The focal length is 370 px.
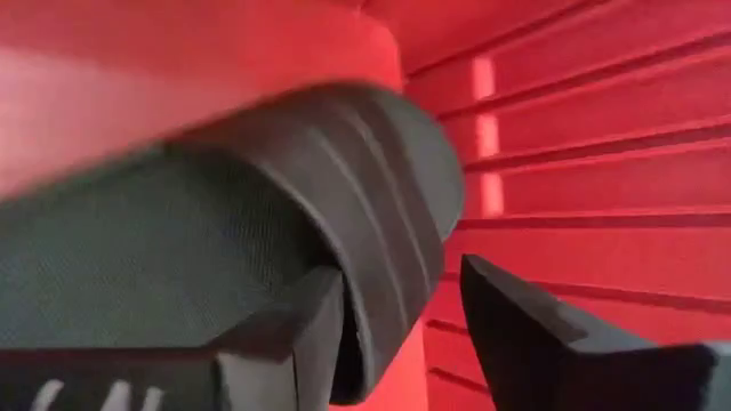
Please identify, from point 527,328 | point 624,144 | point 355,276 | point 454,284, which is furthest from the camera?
point 454,284

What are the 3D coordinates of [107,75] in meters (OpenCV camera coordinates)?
(-0.097, -0.049, 0.135)

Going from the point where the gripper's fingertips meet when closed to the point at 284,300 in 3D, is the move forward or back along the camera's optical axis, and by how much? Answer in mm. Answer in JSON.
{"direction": "back", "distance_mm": 35}

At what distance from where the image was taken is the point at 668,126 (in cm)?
14.6

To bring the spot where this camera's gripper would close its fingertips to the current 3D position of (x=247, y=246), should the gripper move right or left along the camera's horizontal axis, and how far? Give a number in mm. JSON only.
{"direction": "left", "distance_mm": 57}

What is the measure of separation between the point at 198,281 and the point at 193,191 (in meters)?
0.03

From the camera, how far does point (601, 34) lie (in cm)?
15.8

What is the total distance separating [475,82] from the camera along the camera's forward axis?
200 mm

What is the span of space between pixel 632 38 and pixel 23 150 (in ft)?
0.76

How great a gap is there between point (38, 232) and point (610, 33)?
22.6 cm

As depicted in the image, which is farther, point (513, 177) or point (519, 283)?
point (513, 177)

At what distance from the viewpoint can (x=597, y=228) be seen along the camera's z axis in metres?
0.17

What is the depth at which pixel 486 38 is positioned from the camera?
0.19m

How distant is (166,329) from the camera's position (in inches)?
5.21

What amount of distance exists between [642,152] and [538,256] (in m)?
0.07

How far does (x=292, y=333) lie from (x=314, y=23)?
6.99 inches

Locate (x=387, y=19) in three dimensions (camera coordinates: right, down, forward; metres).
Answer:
(0.011, -0.110, 0.217)

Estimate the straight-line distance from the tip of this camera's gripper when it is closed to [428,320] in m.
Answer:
0.15

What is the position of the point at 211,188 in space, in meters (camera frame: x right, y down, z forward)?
(-0.059, -0.007, 0.138)

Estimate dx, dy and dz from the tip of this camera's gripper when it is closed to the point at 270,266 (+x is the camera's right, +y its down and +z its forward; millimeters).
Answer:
(-49, 5, 34)

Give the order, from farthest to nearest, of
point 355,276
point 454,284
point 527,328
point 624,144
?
point 454,284 → point 624,144 → point 355,276 → point 527,328

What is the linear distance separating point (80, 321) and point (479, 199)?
18.2 cm

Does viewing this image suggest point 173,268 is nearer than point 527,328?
No

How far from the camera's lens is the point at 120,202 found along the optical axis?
0.13m

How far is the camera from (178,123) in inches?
5.92

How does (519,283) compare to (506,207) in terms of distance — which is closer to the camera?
(519,283)

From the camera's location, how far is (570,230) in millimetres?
175
